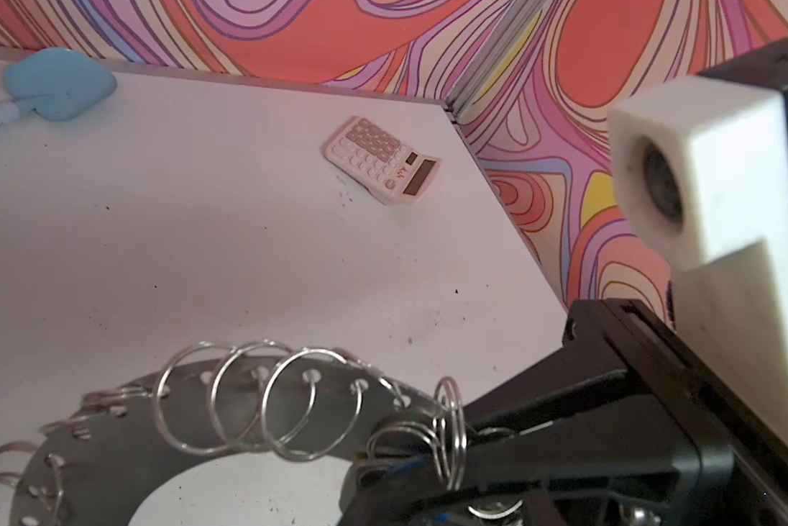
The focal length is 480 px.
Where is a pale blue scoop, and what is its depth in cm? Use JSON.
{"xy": [60, 82], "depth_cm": 47.6}
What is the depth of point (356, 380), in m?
0.118
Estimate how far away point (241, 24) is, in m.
0.620
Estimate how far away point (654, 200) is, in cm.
10.7
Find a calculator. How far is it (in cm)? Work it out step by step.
Position in the image: (390, 169)
Edge pixels: (331, 137), (425, 189)
Size in the image = √((425 - 331)² + (189 - 137)²) = 107 px
Real size ≈ 14.7 cm
Depth = focal length × real size / size in the image = 480 × 14.7 / 107 = 65.9 cm
